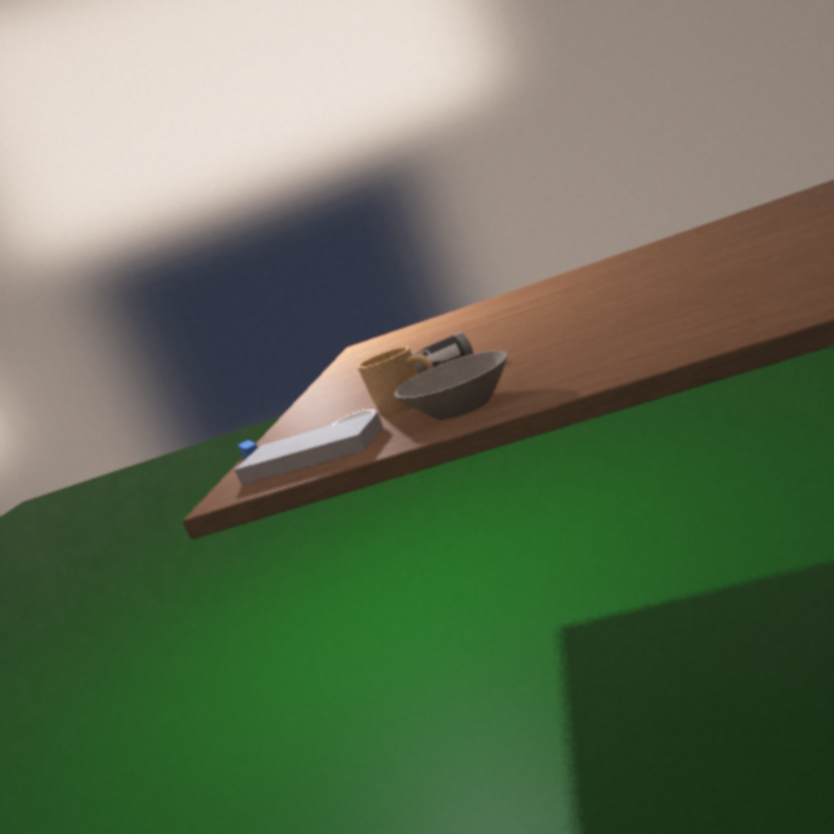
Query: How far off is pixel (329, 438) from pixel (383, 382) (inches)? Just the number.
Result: 5.3
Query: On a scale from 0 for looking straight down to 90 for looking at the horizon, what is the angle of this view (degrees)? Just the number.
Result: 76
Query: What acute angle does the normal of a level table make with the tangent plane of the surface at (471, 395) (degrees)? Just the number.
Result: 40
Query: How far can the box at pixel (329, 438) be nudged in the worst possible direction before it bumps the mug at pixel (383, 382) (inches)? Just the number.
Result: 2.0
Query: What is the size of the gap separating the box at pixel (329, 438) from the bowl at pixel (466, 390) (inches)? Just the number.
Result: 1.9
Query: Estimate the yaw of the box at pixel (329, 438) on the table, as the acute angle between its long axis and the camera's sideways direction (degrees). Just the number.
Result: 14
